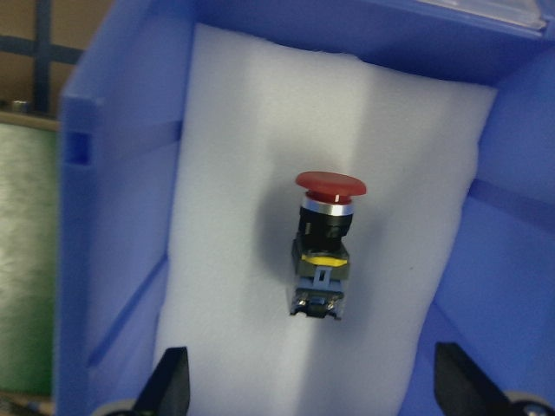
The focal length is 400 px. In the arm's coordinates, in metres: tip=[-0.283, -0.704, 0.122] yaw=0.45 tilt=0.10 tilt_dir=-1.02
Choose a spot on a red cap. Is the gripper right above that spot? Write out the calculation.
Red cap: pixel (332, 188)
Spot straight below the gripper: (300, 290)
Error right in the image ≈ 0.018 m
Error up in the image ≈ 0.057 m
Image right, in the arm's axes = (cos(yaw), sin(yaw)) = (cos(0.45), sin(0.45)) = (0.900, 0.435)
Image up, in the arm's axes = (-sin(yaw), cos(yaw)) = (-0.435, 0.900)
Move = error right × image right + error up × image up = 0.018 × (0.900, 0.435) + 0.057 × (-0.435, 0.900) = (-0.009, 0.059) m
Target = tip + move = (-0.283, -0.704) + (-0.009, 0.059) = (-0.292, -0.645) m
Distance to move = √((-0.009)² + 0.059²) = 0.060 m
Lined up (within 0.02 m)? 0.060 ≥ 0.02, so no
